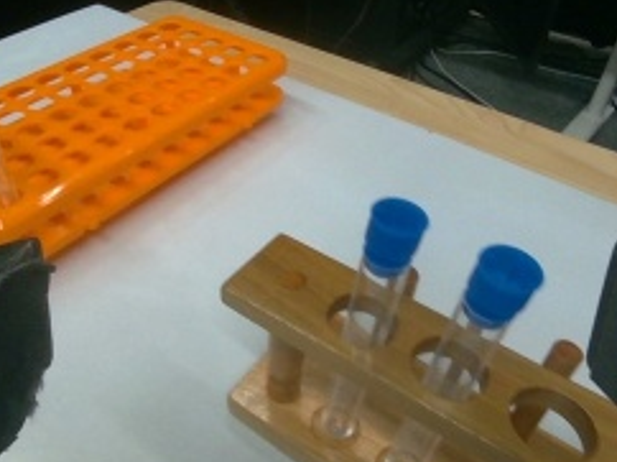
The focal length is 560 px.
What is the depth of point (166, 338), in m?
0.28
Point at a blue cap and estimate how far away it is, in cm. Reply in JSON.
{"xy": [399, 218], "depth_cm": 15.7}
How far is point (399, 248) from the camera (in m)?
0.15
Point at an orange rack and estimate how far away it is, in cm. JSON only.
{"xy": [105, 121], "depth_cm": 33.8}
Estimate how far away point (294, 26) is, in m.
1.63
